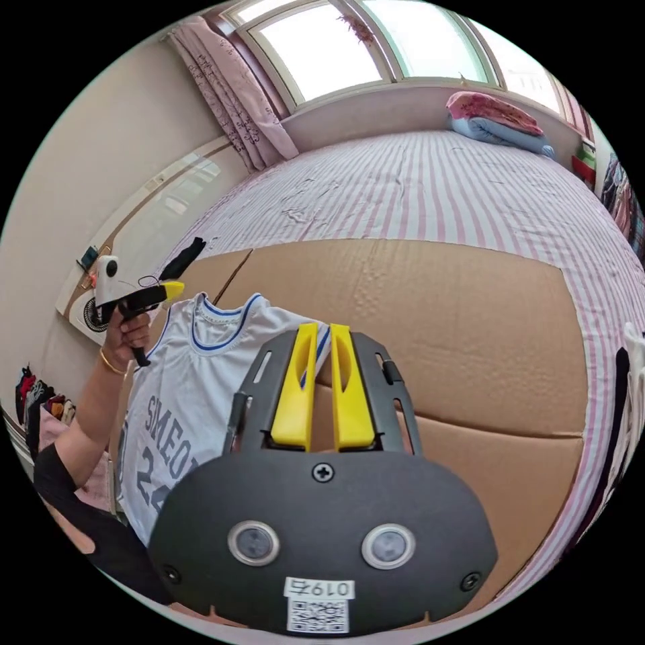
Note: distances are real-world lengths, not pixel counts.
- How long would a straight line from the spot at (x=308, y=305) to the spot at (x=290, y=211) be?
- That's roughly 53.0 cm.
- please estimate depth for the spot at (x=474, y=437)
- Looks like 14.0 cm.
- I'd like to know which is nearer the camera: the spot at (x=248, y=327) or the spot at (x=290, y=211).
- Going with the spot at (x=248, y=327).
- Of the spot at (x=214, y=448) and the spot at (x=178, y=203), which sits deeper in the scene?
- I think the spot at (x=178, y=203).
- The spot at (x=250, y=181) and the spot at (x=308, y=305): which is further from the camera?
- The spot at (x=250, y=181) lies farther out.
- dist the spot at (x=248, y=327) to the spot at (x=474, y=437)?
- About 37.4 cm.
